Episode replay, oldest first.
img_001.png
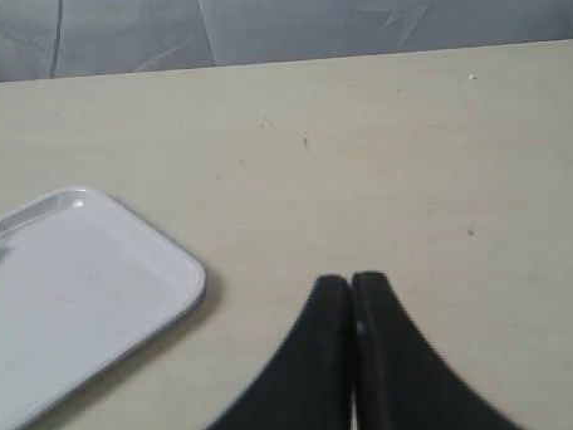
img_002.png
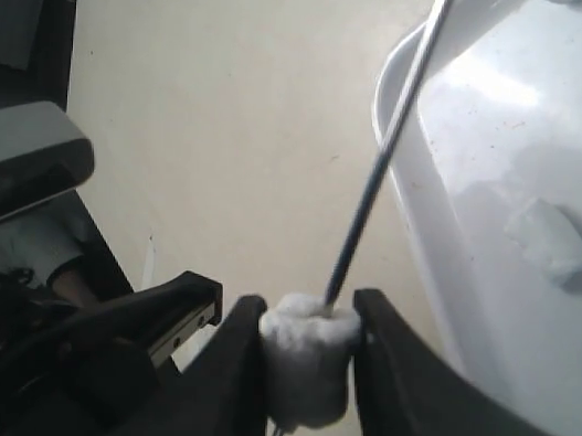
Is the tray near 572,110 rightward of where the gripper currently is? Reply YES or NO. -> YES
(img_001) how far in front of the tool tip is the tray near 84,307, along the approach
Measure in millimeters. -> 227 millimetres
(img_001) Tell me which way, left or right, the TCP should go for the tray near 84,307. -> left
